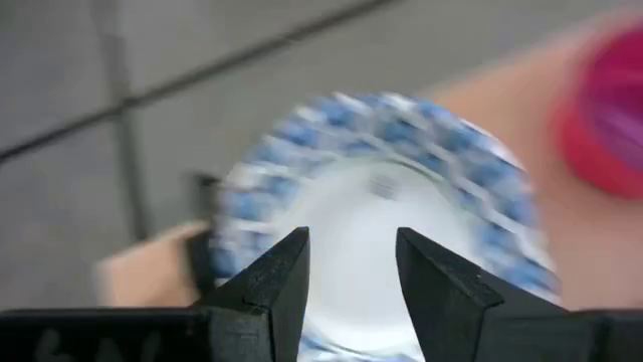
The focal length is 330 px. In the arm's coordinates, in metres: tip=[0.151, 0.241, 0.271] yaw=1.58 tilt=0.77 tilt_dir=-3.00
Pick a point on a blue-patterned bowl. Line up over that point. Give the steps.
Blue-patterned bowl: pixel (389, 135)
Going straight down, the gripper lands at: (363, 281)
Offset right in the picture ~ 0.023 m
Offset up in the picture ~ 0.088 m
Picture right, in the arm's axes = (cos(yaw), sin(yaw)) = (cos(1.58), sin(1.58)) = (-0.009, 1.000)
Picture up, in the arm's axes = (-sin(yaw), cos(yaw)) = (-1.000, -0.009)
Move = offset right * picture right + offset up * picture up = 0.023 * (-0.009, 1.000) + 0.088 * (-1.000, -0.009) = (-0.088, 0.022) m
Goal = tip + move = (0.151, 0.241) + (-0.088, 0.022) = (0.063, 0.263) m
Length of the move = sqrt((-0.088)**2 + 0.022**2) = 0.091 m
Already lined up (within 0.02 m)? 0.091 >= 0.02, so no
